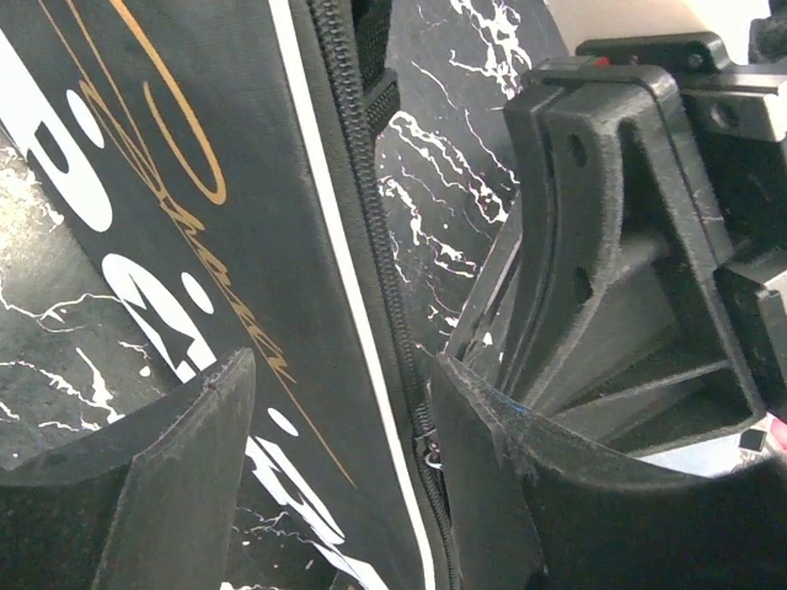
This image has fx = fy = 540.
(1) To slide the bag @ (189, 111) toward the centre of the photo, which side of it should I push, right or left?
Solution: Left
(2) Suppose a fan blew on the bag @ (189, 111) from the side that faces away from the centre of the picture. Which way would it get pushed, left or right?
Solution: Right
